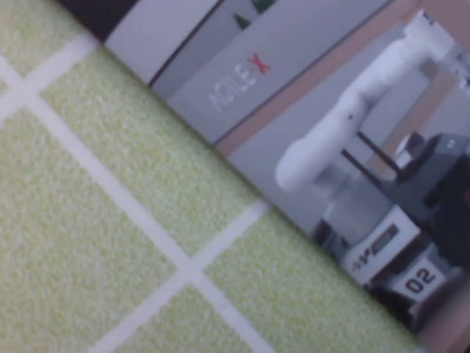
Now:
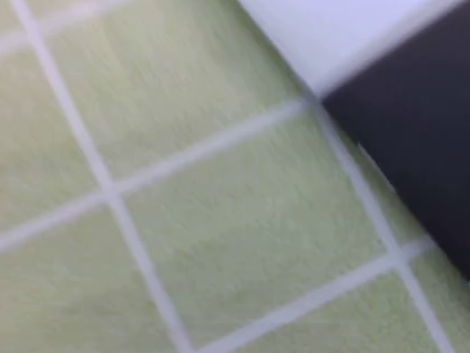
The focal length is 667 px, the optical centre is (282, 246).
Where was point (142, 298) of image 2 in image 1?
out of view
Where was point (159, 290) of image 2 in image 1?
out of view
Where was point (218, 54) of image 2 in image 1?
out of view
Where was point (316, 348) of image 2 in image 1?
out of view
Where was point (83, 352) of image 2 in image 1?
out of view
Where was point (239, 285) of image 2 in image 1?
out of view
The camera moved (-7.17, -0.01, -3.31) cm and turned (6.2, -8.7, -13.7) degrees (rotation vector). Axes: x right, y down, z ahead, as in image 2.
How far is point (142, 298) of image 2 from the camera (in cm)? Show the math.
In image 1: out of view, so can't triangulate
Estimated depth ≈ 15.7 cm
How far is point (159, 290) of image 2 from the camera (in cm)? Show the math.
In image 1: out of view, so can't triangulate
Estimated depth ≈ 15.8 cm
